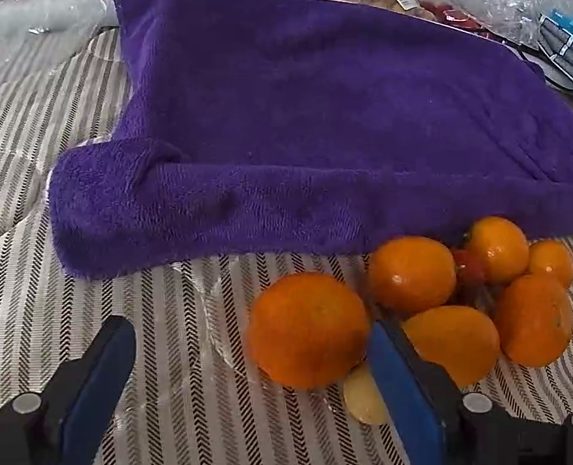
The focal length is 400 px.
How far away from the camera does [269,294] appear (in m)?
0.129

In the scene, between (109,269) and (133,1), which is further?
(133,1)

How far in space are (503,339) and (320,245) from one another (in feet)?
0.301

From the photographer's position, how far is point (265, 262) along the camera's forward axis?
0.545ft

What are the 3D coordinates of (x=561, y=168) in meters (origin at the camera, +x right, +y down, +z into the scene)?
(0.213, -0.047, 0.253)

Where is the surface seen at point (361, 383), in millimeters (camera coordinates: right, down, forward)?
(25, 49, 123)

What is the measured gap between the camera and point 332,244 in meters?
0.170

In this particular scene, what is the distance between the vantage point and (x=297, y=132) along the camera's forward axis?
0.705ft

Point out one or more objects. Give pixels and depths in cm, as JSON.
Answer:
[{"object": "small green-yellow fruit", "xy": [366, 396], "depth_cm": 12.0}]

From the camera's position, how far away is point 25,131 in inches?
7.32

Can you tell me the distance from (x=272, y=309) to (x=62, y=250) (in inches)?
3.25

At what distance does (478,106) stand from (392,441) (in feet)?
0.830

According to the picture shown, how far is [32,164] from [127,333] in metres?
0.133

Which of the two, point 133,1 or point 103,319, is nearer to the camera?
point 103,319

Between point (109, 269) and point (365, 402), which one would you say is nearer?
point (365, 402)

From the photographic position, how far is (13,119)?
0.622ft

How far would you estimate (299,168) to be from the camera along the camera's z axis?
0.489ft

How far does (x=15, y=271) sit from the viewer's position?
136 millimetres
